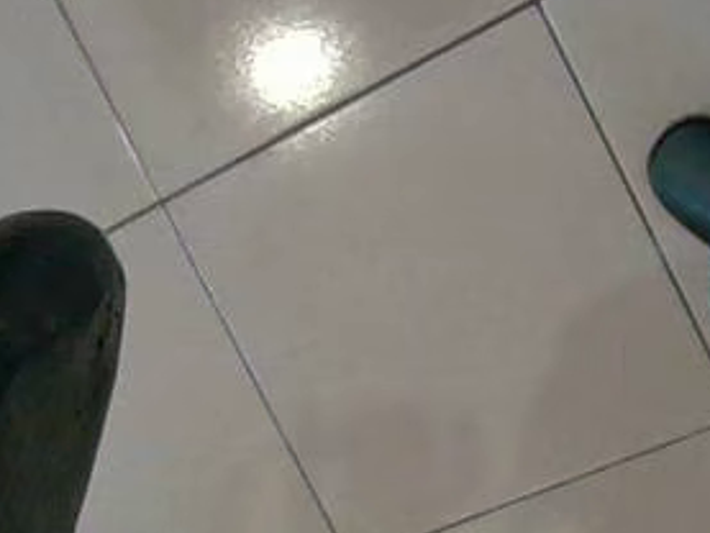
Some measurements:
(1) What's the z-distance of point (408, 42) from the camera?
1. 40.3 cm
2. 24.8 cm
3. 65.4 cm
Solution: 3.
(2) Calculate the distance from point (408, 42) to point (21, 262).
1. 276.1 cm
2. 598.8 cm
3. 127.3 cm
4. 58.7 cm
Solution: 4.
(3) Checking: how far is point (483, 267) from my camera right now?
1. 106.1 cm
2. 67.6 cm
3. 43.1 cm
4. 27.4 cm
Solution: 2.
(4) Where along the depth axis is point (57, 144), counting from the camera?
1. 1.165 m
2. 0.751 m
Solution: 2.
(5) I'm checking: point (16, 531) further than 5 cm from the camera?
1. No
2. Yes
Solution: 2.
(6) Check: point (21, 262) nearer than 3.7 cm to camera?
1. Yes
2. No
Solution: 2.
